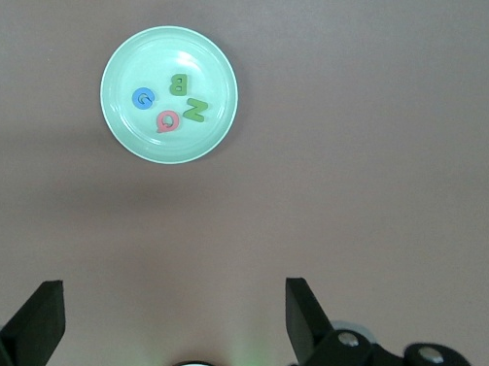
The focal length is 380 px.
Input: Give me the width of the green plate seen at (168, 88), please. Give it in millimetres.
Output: About 197 mm across.
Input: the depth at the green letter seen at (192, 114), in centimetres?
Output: 56.7 cm from the camera.
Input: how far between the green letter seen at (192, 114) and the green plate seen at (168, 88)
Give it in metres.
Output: roughly 0.051 m
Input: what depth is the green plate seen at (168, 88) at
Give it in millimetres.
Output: I'd say 562 mm.
